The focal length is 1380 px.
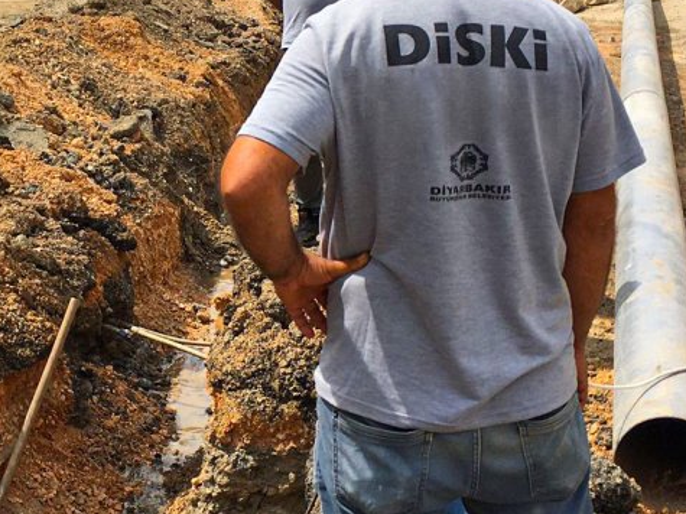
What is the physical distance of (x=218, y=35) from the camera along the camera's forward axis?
1315cm

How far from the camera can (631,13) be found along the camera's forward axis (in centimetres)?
1236

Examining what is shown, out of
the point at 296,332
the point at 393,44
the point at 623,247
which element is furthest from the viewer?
the point at 623,247

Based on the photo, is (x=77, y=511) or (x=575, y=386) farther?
(x=77, y=511)

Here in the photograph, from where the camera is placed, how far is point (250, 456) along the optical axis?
4810 mm

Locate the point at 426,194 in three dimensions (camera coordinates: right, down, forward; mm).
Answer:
(138, -107, 2387)

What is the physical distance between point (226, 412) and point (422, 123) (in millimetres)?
2676

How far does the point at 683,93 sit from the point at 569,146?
950cm

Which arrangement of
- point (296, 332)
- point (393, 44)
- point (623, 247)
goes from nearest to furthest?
1. point (393, 44)
2. point (296, 332)
3. point (623, 247)

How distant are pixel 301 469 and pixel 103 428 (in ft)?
5.49

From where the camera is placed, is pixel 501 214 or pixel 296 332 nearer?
pixel 501 214

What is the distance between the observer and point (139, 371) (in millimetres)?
6940

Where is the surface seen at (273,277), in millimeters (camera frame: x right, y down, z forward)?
(-122, 37, 2438)

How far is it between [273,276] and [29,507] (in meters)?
3.26

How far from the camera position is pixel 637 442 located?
437cm

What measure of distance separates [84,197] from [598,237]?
517cm

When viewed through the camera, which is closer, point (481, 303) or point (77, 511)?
point (481, 303)

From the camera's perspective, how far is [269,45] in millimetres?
13901

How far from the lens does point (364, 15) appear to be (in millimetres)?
2367

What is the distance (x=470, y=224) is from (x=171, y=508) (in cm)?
343

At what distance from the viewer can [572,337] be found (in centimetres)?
260

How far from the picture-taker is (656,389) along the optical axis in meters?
4.31

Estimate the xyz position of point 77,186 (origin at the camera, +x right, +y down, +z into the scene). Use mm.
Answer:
(-1465, -387, 7553)
